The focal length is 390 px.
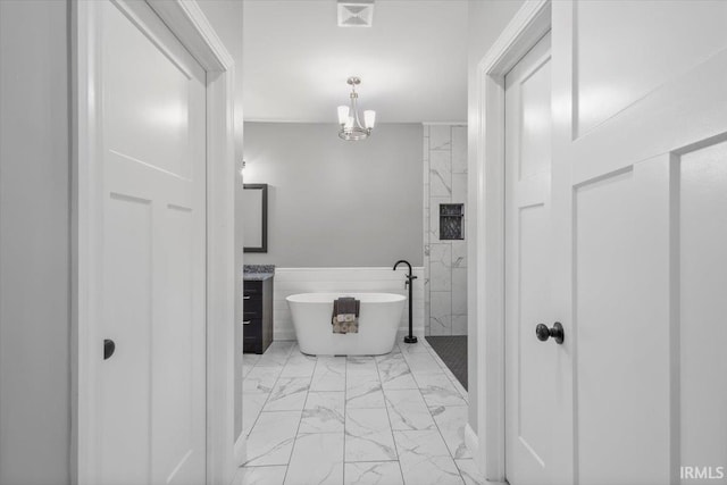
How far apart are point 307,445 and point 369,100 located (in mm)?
3181

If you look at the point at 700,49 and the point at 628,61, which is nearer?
the point at 700,49

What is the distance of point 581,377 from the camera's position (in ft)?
3.21

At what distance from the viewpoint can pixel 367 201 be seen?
4777 mm

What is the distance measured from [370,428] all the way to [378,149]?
331 centimetres

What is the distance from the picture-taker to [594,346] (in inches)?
36.4

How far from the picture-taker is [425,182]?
480 centimetres

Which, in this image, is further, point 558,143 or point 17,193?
point 558,143

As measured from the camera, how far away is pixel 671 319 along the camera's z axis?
680 millimetres

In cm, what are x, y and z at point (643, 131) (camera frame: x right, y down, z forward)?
(52, -21, 74)

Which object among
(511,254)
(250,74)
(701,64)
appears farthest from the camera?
(250,74)

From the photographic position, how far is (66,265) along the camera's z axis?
2.57ft

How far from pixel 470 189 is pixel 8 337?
5.95 feet

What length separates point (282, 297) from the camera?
4.69 metres

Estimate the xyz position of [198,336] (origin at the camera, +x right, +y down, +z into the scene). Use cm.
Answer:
(-68, 39, 161)

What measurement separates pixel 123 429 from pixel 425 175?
4.19 m

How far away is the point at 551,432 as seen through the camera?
54.6 inches

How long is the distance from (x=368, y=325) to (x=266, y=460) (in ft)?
6.64

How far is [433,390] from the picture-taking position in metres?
2.97

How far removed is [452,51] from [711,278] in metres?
2.82

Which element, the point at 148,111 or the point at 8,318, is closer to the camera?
the point at 8,318

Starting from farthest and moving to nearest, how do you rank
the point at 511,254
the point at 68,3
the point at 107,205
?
the point at 511,254 → the point at 107,205 → the point at 68,3

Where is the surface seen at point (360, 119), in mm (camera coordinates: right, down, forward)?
(-32, -1372, 4410)
